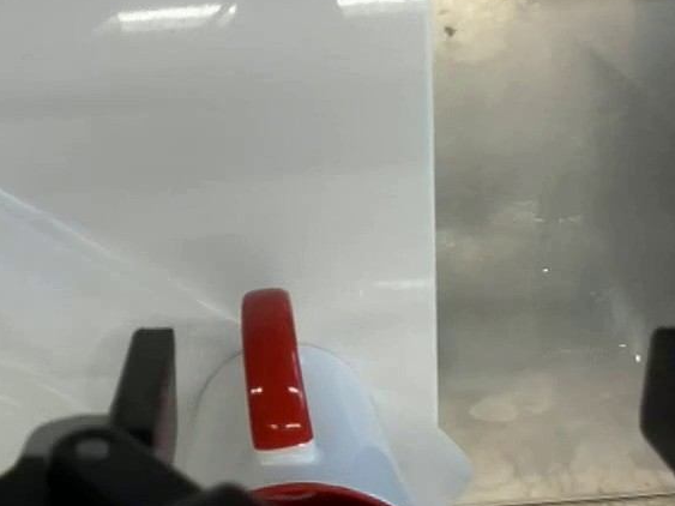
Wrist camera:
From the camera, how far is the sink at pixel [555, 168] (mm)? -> 517 mm
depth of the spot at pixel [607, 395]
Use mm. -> 573 mm
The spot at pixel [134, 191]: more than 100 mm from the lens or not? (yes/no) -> Yes
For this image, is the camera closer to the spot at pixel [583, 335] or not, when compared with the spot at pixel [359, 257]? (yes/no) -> No
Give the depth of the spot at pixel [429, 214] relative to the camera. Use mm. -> 335 mm
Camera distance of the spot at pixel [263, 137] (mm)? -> 319 mm
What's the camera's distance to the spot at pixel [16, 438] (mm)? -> 349 mm
